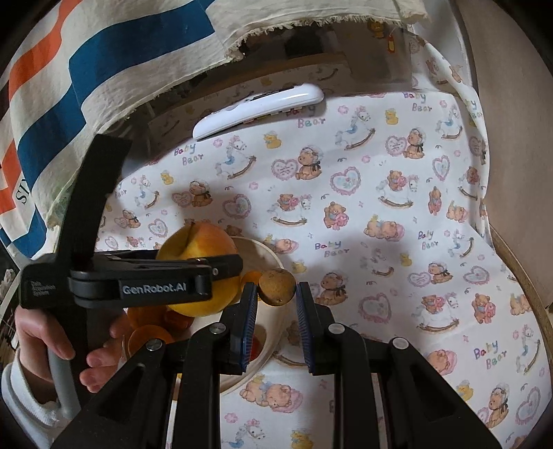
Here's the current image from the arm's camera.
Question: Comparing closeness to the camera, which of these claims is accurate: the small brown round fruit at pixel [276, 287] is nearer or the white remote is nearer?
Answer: the small brown round fruit is nearer

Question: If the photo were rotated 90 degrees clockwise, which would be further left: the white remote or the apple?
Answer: the apple

